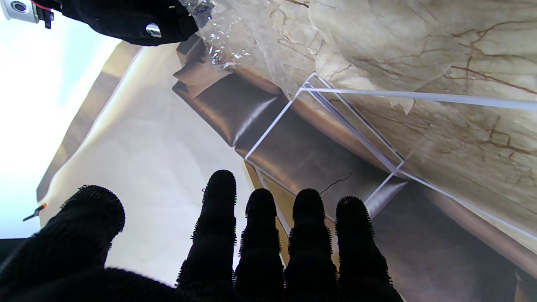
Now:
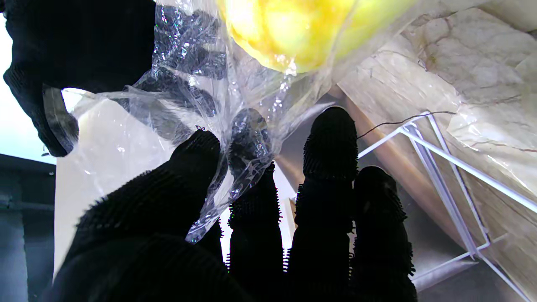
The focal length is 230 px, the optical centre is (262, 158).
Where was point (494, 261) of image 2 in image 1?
[415, 175]
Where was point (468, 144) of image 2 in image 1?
[330, 79]
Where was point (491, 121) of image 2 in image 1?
[328, 58]
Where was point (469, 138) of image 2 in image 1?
[328, 74]
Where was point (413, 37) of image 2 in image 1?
[277, 25]
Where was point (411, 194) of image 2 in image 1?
[349, 148]
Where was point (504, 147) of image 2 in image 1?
[341, 71]
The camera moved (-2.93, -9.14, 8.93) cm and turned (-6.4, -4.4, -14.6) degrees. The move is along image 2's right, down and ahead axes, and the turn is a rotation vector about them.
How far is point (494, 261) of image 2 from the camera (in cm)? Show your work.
Same point in image 1: (415, 175)
Lens distortion: too large to triangulate
Estimated depth ≈ 33.1 cm
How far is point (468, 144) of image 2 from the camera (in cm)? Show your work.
Same point in image 1: (330, 79)
Lens distortion: small
Corrected for the turn = (330, 79) rotated by (6.4, 4.4, 14.6) degrees = (376, 70)
Shift in x = 376 - 468 = -92 px
Pixels from centre = 376 - 262 = 114 px
Depth = (focal length * move right - pixels from centre * move ahead) / shift = (230 * (-2.93) - 114 * 8.93) / (-92) = (-673.9 - 1018.02) / (-92) = -1691.92 / (-92) = 18.4 cm
